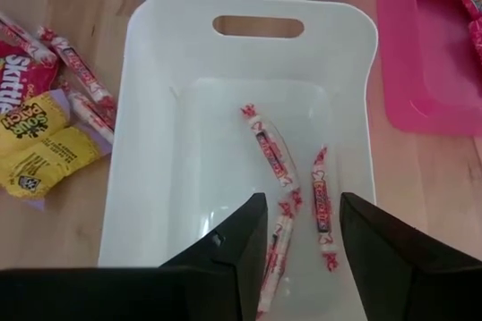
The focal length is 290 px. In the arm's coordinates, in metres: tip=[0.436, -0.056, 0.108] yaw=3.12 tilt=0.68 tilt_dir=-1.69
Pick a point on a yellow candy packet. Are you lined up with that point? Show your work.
Yellow candy packet: at (38, 119)
Spot straight below the gripper: (288, 230)
Error right in the image ≈ -0.168 m
Error up in the image ≈ 0.068 m
Image right, in the arm's axes = (cos(yaw), sin(yaw)) = (cos(3.12), sin(3.12)) = (-1.000, 0.022)
Image up, in the arm's axes = (-sin(yaw), cos(yaw)) = (-0.022, -1.000)
Move = error right * image right + error up * image up = -0.168 * (-1.000, 0.022) + 0.068 * (-0.022, -1.000) = (0.167, -0.072) m
Target = tip + move = (0.436, -0.056) + (0.167, -0.072) = (0.603, -0.128) m
Length of the move = sqrt(0.167^2 + (-0.072)^2) = 0.182 m
Lined up (within 0.02 m)? 0.182 >= 0.02, so no
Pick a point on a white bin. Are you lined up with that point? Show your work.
White bin: at (190, 165)
Spot straight below the gripper: (288, 230)
Error right in the image ≈ -0.071 m
Error up in the image ≈ 0.045 m
Image right, in the arm's axes = (cos(yaw), sin(yaw)) = (cos(3.12), sin(3.12)) = (-1.000, 0.022)
Image up, in the arm's axes = (-sin(yaw), cos(yaw)) = (-0.022, -1.000)
Move = error right * image right + error up * image up = -0.071 * (-1.000, 0.022) + 0.045 * (-0.022, -1.000) = (0.070, -0.047) m
Target = tip + move = (0.436, -0.056) + (0.070, -0.047) = (0.506, -0.103) m
Length of the move = sqrt(0.070^2 + (-0.047)^2) = 0.084 m
Lined up (within 0.02 m)? 0.084 >= 0.02, so no
